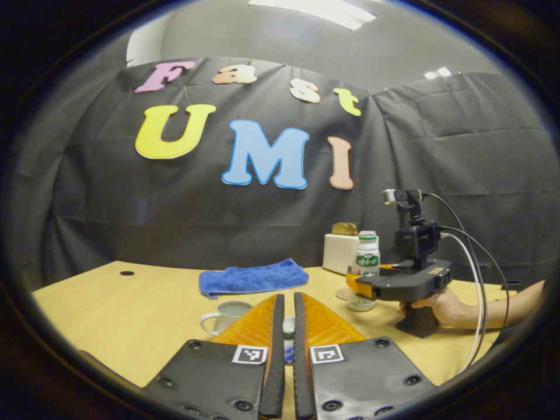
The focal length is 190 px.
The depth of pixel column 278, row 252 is 74.6 centimeters.
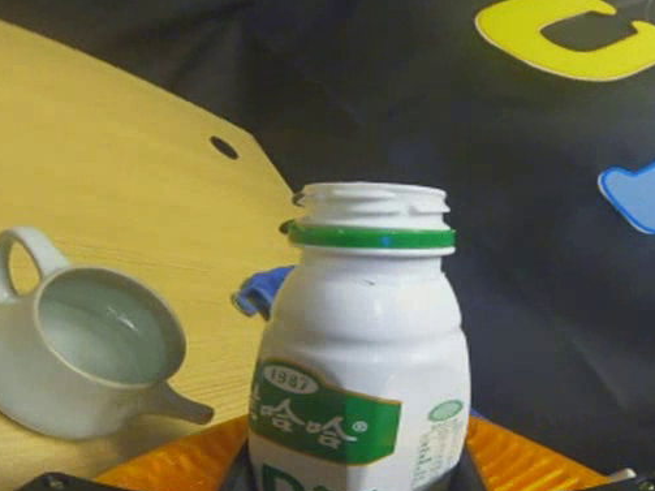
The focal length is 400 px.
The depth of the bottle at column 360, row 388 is 8.1 centimeters.
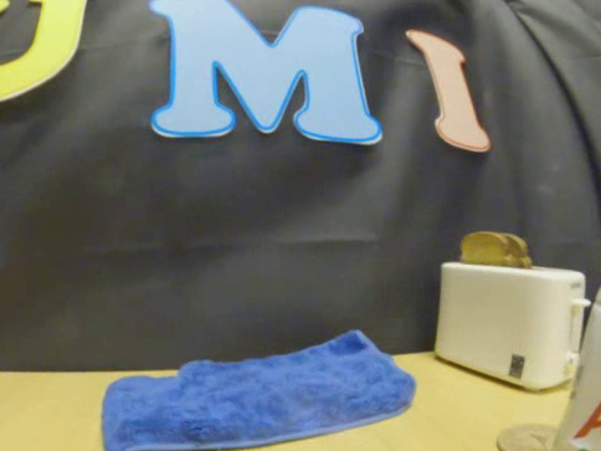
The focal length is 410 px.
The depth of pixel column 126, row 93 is 52.4 centimeters.
